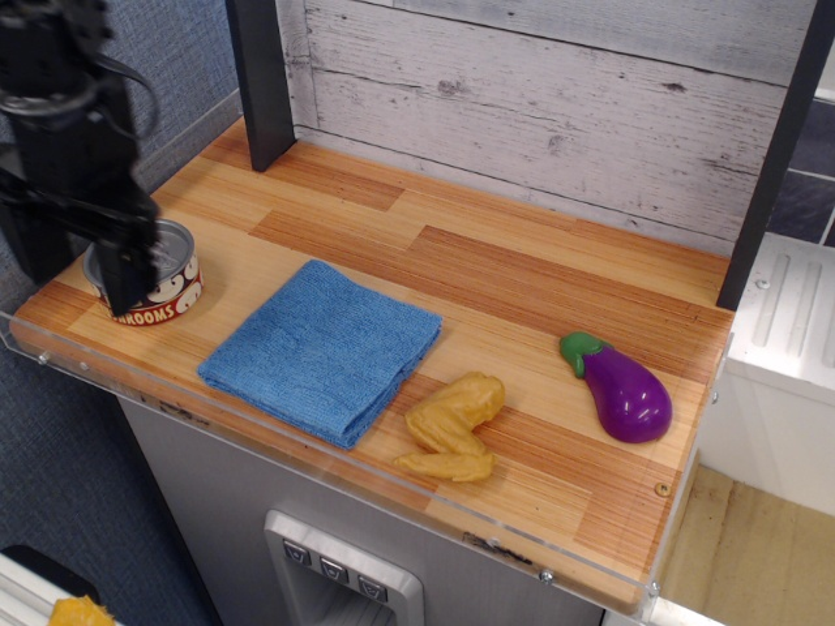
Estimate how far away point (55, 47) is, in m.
0.311
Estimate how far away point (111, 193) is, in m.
0.354
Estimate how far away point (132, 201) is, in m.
0.351
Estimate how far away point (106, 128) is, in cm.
35.4
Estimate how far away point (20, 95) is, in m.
0.322
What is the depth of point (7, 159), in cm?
36.8
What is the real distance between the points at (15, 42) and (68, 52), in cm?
2.1
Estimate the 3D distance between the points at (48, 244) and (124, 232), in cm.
7.0
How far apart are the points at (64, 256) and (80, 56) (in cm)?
12.7
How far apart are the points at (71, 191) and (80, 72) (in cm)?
5.1
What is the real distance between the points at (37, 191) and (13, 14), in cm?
8.0
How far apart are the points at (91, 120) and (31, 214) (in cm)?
6.7
